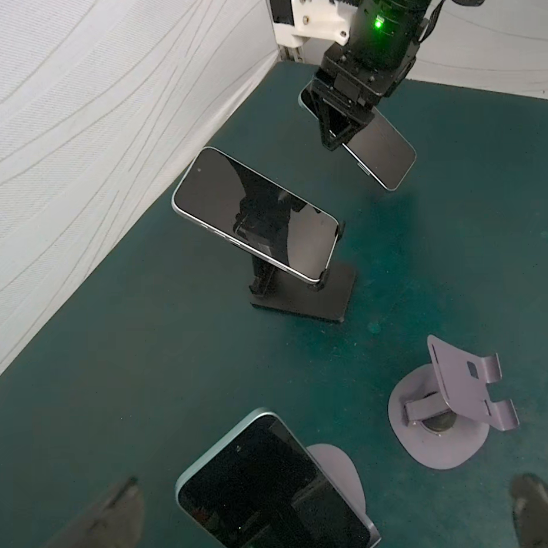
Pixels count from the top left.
Q: In the OpenGL convention, where the camera looks down the negative z axis, which object has a z value nearer to zero, the propped phone at (x=256, y=491) or the silver phone at (x=225, y=196)?
A: the propped phone
Q: If the silver phone at (x=225, y=196) and the propped phone at (x=256, y=491) were slid sideways until both sat on one line of sight from the camera, which would block the view of the other, the silver phone at (x=225, y=196) or the propped phone at (x=256, y=491)?
A: the propped phone
